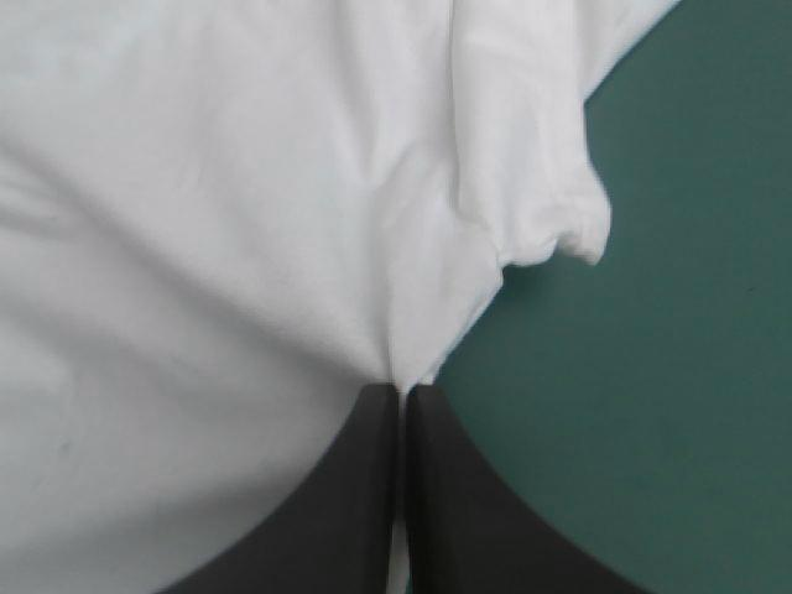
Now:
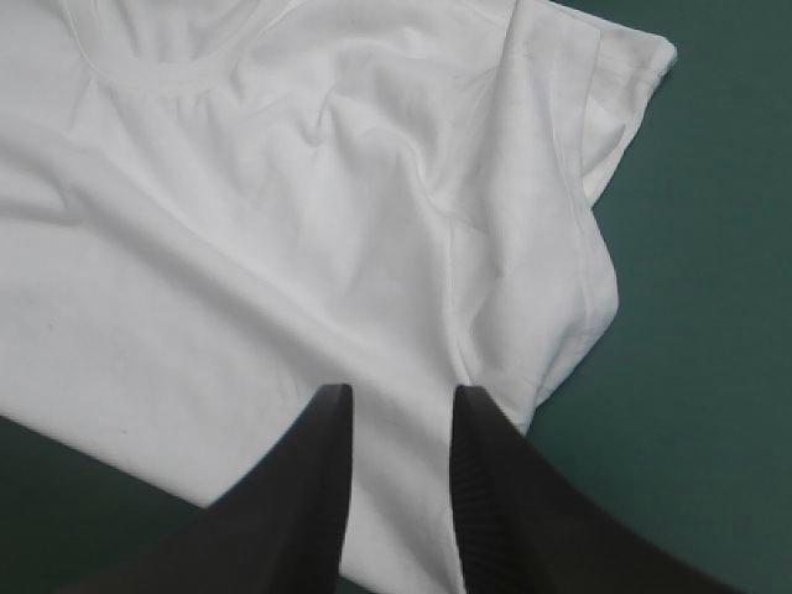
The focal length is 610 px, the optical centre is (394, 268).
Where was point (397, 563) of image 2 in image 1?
out of view
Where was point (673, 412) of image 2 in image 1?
out of view
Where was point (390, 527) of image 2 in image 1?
out of view
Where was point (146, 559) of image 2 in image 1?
on the gripper
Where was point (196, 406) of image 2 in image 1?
out of view
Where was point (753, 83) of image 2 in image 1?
[687, 429]
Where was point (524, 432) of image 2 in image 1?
on the gripper
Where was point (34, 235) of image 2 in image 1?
out of view
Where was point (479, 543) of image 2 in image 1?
on the gripper
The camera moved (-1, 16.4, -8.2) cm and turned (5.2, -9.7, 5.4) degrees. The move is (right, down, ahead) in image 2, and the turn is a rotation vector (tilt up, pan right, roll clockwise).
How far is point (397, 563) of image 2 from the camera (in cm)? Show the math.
Match in image 1: out of view, so can't triangulate
Estimated depth: about 26.6 cm
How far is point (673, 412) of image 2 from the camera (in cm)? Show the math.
Match in image 1: out of view, so can't triangulate
Estimated depth: about 26.7 cm
